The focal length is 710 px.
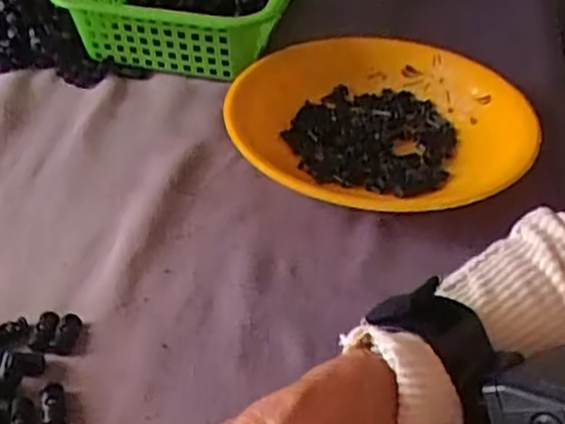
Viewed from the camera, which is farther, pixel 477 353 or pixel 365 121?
pixel 365 121

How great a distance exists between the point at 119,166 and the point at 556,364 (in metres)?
0.417

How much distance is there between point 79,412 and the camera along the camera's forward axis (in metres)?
0.402

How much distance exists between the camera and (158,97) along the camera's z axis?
26.04 inches

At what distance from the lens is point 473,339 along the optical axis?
287 millimetres

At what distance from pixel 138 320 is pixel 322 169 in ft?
0.664

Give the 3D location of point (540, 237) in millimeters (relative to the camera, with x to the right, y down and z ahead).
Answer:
(119, 12, 341)

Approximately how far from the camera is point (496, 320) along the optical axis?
0.303m

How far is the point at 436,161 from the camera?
1.958 feet

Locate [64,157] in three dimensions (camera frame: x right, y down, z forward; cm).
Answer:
(-18.8, -4.7, 59.9)

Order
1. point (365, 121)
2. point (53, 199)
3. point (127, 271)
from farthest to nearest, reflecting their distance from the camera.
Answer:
point (365, 121), point (53, 199), point (127, 271)

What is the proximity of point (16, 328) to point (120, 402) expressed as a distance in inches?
3.42

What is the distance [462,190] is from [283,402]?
1.090 ft

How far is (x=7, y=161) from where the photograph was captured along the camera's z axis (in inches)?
22.87

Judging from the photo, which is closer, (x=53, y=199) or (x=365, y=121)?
(x=53, y=199)

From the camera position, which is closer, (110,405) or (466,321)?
(466,321)

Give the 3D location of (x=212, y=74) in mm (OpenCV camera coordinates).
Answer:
(-67, -132, 682)

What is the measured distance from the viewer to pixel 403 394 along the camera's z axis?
257 millimetres

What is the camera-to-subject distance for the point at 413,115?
645 mm

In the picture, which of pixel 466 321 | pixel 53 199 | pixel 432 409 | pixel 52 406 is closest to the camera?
pixel 432 409

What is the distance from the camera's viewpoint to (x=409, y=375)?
25.5 cm

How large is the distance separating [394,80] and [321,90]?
0.231 feet

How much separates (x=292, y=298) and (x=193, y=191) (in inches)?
5.07
